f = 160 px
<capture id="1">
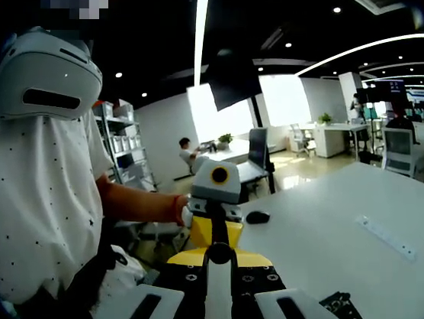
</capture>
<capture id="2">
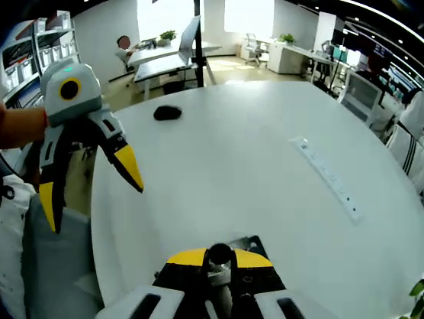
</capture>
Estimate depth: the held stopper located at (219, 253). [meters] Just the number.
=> 0.10
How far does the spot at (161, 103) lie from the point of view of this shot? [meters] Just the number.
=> 0.61
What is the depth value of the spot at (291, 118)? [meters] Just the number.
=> 0.53
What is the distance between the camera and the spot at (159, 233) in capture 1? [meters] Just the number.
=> 1.28
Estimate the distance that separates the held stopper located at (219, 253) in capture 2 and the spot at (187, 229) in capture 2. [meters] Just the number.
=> 0.20
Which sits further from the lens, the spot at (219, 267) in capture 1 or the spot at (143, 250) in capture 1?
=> spot at (143, 250) in capture 1
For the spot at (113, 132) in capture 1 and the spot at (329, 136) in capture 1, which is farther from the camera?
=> spot at (329, 136) in capture 1
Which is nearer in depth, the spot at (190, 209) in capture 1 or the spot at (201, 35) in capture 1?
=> spot at (190, 209) in capture 1
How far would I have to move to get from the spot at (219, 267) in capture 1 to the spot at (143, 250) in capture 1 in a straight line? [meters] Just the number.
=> 1.64
